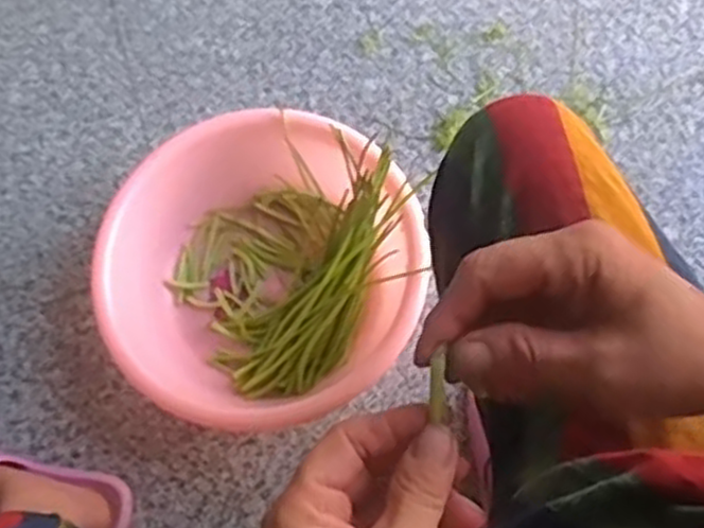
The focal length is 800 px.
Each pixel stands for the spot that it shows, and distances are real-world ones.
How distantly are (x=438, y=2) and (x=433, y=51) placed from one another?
7.1 cm

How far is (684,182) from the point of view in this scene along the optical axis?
2.919ft

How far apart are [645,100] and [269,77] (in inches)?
17.54

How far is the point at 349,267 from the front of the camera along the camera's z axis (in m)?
0.80

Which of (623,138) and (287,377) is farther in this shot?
(623,138)

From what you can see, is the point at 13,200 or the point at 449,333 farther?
the point at 13,200

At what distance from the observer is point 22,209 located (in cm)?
93.8

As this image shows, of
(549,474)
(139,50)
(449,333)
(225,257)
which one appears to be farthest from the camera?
(139,50)

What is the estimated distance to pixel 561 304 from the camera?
0.906 ft

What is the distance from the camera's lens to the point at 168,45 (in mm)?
996

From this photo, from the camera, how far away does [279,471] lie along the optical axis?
0.82 m

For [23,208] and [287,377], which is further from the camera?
[23,208]

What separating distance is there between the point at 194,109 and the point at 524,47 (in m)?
0.40

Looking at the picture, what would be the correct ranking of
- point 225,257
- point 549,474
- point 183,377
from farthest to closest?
point 225,257, point 183,377, point 549,474

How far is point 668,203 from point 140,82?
0.64 m

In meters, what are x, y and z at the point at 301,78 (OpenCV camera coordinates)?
(-0.060, -0.222, 0.961)

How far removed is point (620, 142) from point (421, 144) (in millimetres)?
229

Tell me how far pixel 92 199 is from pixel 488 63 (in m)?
0.49

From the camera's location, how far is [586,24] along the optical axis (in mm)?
962

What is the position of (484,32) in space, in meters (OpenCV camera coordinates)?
(0.161, -0.283, 0.970)

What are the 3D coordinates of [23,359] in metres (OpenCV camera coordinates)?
(-0.354, 0.104, 0.876)

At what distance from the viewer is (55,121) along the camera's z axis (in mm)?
969

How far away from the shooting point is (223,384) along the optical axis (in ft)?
2.76
